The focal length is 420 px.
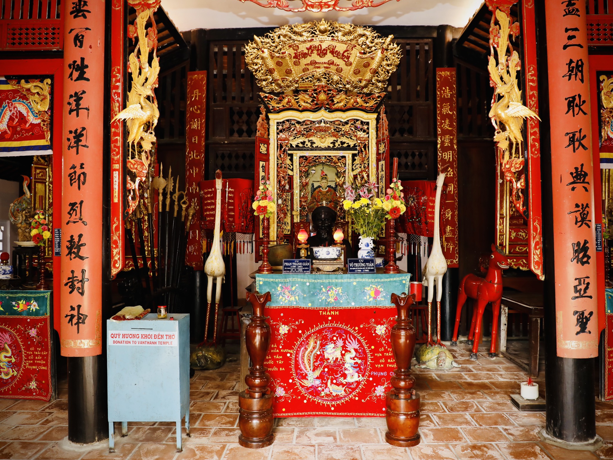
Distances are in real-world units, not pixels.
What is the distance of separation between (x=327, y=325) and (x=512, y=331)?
386 centimetres

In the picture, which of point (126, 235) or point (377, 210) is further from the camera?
point (126, 235)

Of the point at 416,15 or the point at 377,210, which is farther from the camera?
the point at 416,15

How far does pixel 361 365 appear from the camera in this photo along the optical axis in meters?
3.24

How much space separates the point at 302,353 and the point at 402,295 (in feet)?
2.97

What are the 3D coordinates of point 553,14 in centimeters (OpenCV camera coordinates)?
(176, -153, 293)

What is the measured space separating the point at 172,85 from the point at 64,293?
4.05 m

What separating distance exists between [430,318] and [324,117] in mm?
2826

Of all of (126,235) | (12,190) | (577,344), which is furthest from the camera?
(12,190)

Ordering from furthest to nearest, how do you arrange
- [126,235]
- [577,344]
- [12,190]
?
[12,190] → [126,235] → [577,344]

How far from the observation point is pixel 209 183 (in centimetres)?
525

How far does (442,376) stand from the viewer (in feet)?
14.1

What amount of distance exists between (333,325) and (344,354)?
0.81 feet

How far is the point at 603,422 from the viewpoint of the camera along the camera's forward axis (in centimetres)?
321

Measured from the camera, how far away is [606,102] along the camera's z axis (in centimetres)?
324

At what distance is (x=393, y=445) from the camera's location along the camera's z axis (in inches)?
115

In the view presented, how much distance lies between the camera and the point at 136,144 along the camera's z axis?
3281 mm

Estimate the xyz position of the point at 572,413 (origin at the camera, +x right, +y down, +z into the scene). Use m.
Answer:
(1.85, 1.28, 2.86)

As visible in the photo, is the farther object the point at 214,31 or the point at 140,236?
the point at 214,31

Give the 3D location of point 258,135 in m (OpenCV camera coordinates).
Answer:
(-0.61, -1.19, 5.31)

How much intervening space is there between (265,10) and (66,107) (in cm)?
344

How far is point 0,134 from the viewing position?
11.2ft

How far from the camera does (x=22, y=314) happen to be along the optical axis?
3.85m
